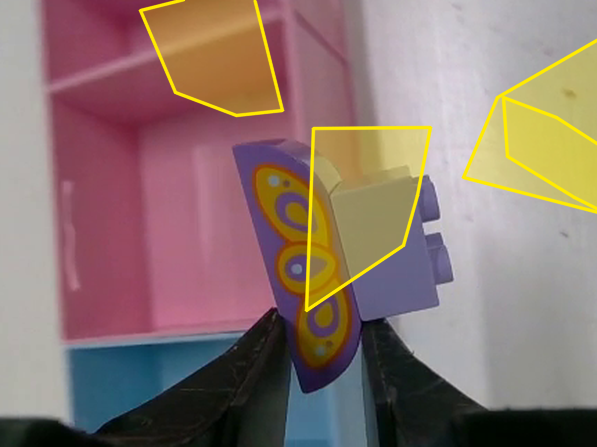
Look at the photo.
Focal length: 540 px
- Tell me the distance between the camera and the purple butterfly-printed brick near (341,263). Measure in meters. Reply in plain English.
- In camera coordinates, the purple butterfly-printed brick near (341,263) has a depth of 0.124 m.
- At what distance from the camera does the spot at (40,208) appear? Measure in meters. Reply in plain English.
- Looking through the camera, the spot at (40,208) is about 0.439 m away.
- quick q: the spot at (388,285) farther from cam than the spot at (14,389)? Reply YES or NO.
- NO
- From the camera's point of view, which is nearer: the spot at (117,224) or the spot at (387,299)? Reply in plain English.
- Looking at the spot at (117,224) and the spot at (387,299), the camera sits closer to the spot at (387,299).
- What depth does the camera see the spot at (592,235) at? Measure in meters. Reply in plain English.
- The spot at (592,235) appears at a camera distance of 0.255 m.
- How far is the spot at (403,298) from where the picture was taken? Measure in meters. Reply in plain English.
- The range from the camera to the spot at (403,298) is 0.123 m.
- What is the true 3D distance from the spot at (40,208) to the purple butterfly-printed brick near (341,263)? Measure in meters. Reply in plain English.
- The vector from the spot at (40,208) to the purple butterfly-printed brick near (341,263) has a length of 0.378 m.
